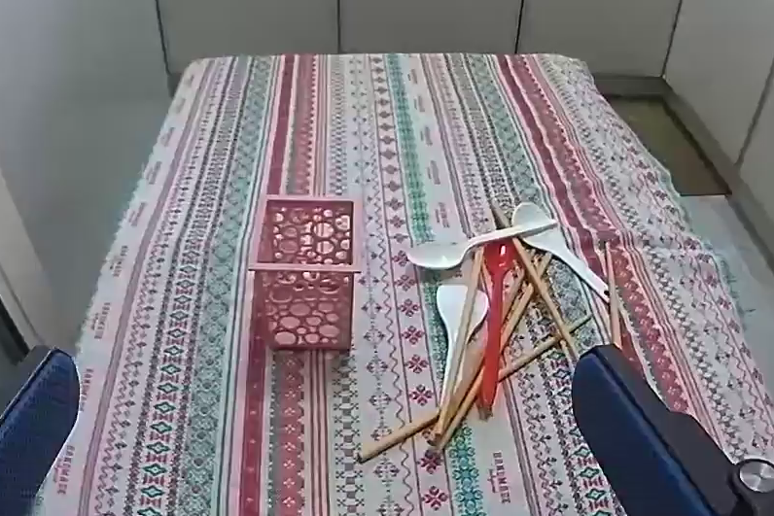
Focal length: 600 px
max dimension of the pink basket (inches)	5
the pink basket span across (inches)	3
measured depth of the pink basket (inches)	17
